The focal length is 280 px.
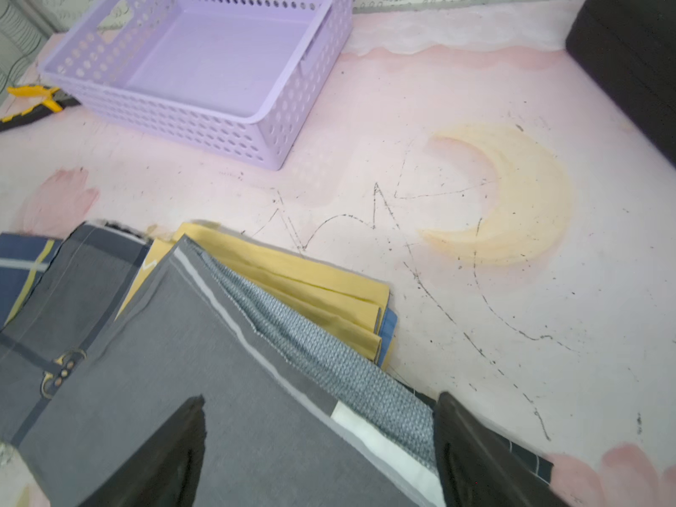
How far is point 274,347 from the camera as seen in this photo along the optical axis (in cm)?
19.5

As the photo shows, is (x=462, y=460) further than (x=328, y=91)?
No

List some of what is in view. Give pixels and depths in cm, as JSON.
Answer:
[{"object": "yellow cloth", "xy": [309, 272], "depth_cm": 26.6}]

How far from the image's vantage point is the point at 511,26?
1.202 feet

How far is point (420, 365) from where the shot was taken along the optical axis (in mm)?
241

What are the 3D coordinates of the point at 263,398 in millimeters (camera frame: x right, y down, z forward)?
(-55, 97, 204)

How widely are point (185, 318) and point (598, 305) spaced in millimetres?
337

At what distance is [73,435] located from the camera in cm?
21.0

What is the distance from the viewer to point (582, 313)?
0.802ft

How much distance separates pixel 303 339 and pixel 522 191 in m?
0.246

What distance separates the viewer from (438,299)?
25.8cm

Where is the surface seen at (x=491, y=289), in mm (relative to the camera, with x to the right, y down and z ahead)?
(131, 28, 258)

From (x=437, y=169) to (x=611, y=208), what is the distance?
5.91 inches

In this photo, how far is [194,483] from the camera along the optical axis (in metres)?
0.086

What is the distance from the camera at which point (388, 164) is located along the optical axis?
0.313 m

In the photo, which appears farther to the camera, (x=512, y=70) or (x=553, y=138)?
(x=512, y=70)

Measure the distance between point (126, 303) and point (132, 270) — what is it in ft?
0.133

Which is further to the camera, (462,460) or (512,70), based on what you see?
(512,70)
